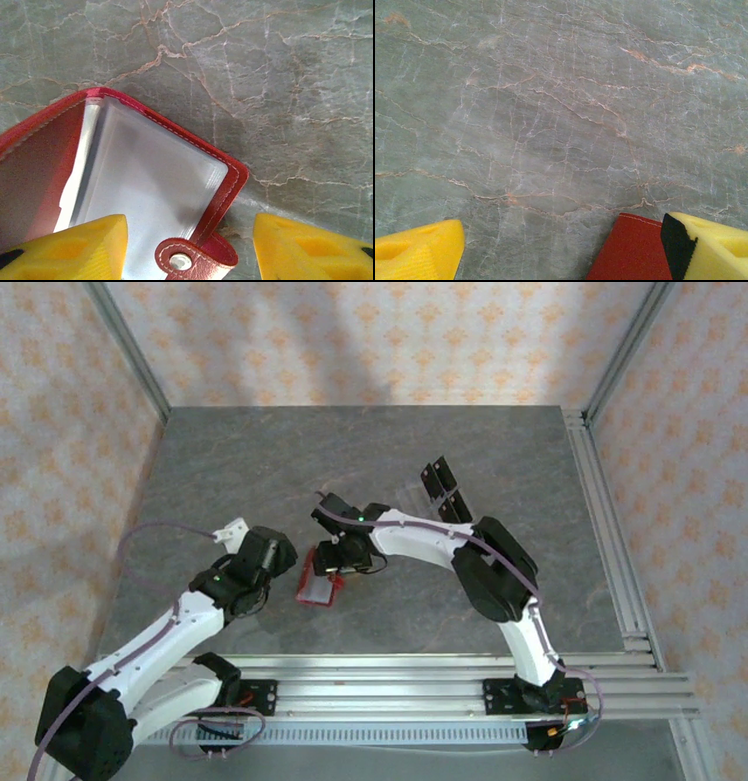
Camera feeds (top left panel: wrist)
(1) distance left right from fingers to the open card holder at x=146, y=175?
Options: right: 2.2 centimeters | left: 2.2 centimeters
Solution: left: 2.2 centimeters
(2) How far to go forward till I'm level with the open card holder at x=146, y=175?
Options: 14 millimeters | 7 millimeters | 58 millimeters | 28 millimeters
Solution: 28 millimeters
